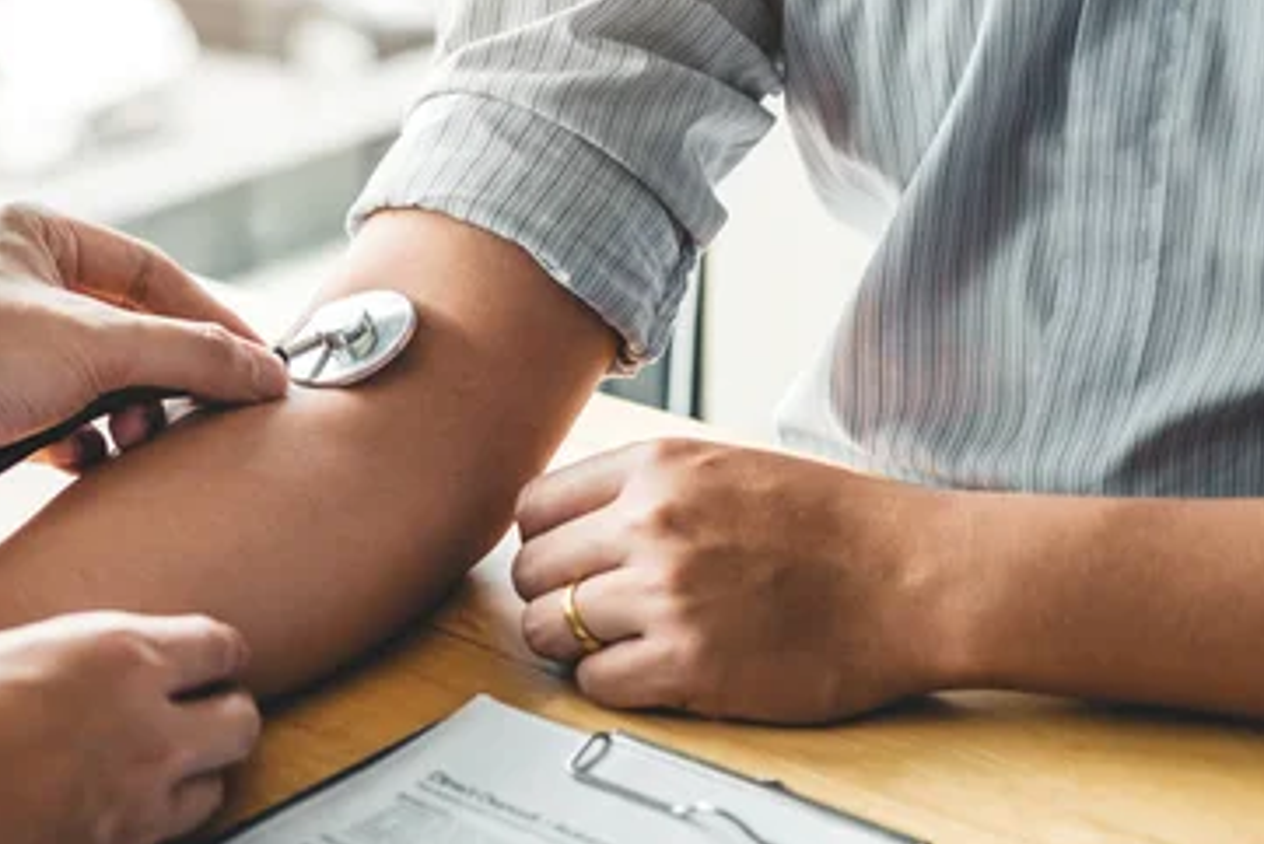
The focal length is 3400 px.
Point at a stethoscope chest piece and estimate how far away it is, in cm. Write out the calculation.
Location: (351, 341)
Edges: (288, 369), (414, 309)
Span in the image = sqrt((414 - 288)^2 + (369 - 309)^2) = 140 px
True span: about 4.9 cm
Depth = focal length * true span / span in the image = 3400 * 4.9 / 140 = 119.0 cm
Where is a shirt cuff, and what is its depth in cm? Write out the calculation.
Location: (544, 208)
Edges: (407, 124), (684, 292)
Span in the image = sqrt((684 - 407)^2 + (292 - 124)^2) = 324 px
True span: about 11.7 cm
Depth = focal length * true span / span in the image = 3400 * 11.7 / 324 = 122.8 cm
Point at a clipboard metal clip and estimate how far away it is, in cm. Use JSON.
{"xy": [698, 810], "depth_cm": 103.7}
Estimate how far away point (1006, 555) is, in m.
1.104
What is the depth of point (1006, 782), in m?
1.071
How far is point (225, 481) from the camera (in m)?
1.156
